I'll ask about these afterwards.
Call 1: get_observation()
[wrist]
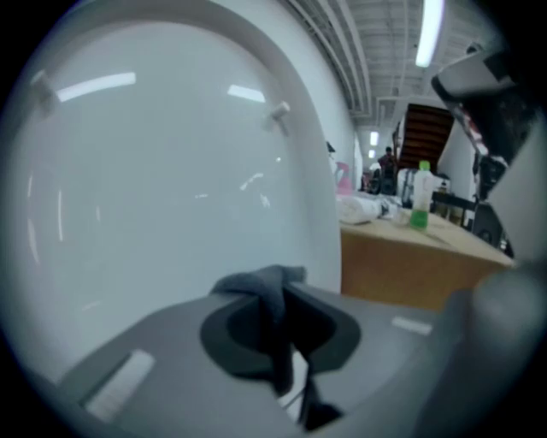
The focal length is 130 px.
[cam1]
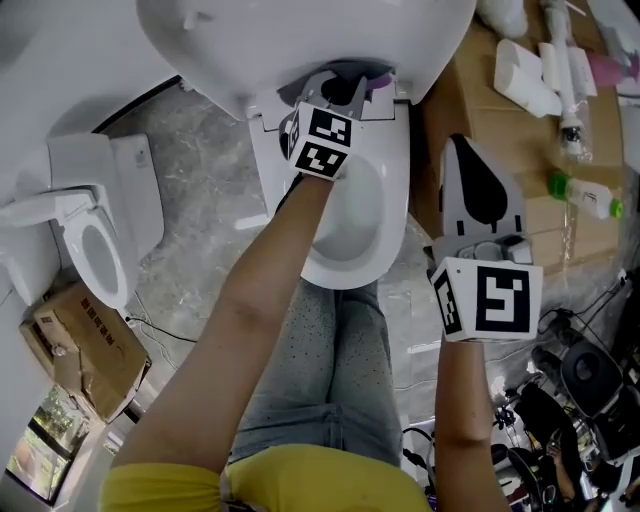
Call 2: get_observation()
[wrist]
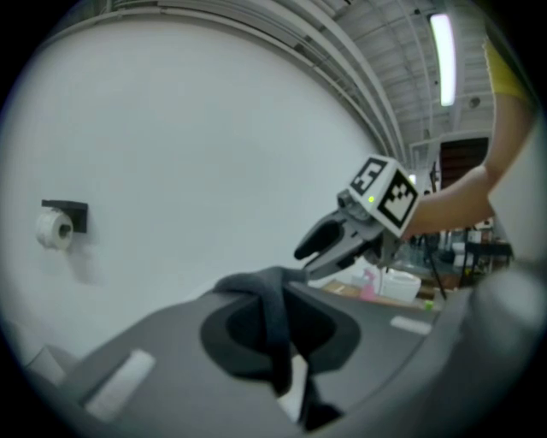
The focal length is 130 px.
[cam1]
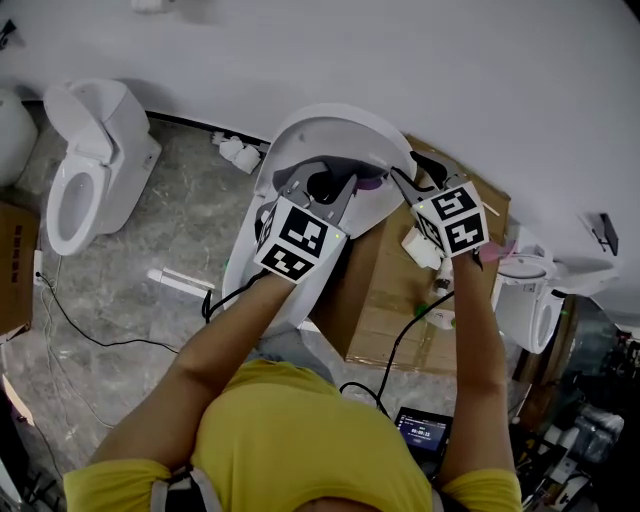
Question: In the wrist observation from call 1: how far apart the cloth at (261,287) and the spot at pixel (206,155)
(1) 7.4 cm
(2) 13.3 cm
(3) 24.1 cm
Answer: (2)

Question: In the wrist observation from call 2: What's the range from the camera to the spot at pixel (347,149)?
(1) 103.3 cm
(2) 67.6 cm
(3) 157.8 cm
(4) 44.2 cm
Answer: (1)

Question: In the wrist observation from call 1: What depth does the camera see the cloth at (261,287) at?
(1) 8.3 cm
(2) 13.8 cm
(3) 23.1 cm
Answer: (1)

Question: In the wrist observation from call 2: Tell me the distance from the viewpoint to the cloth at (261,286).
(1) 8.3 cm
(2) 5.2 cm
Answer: (1)

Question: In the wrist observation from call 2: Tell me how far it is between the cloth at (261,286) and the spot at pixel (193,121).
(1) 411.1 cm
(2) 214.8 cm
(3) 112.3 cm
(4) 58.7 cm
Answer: (4)

